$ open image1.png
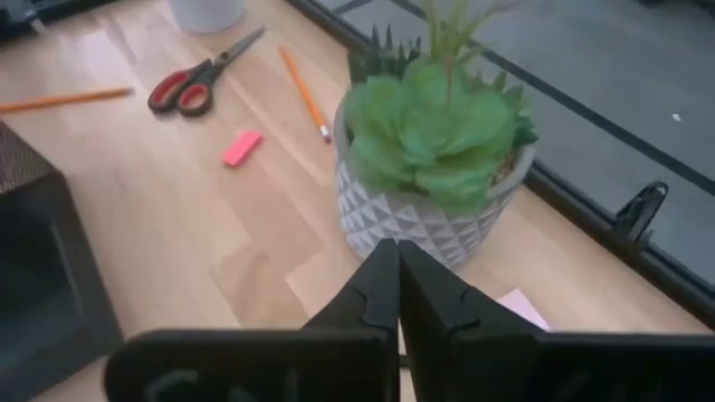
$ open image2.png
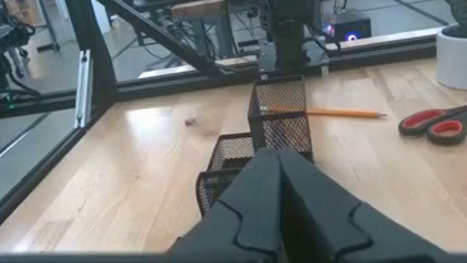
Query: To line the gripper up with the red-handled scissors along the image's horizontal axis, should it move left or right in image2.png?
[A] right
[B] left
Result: [A] right
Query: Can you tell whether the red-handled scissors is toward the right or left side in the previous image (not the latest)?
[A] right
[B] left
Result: [B] left
